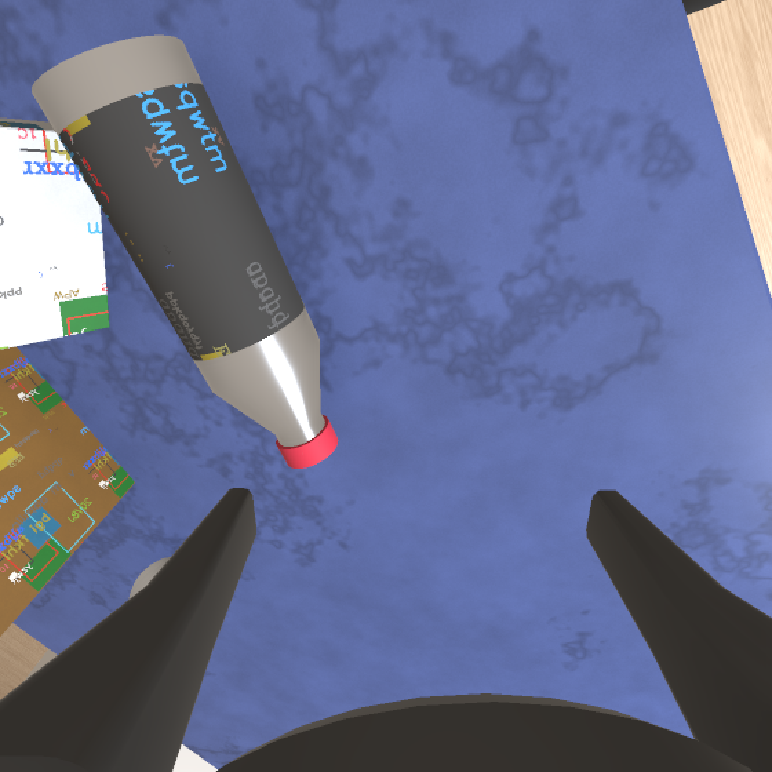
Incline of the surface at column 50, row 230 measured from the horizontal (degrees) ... 60 deg
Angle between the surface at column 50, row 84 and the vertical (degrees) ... 77 deg
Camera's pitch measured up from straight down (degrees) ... 32 deg
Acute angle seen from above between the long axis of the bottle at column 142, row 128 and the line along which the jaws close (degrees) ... 70 deg
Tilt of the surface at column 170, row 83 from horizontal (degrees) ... 66 deg
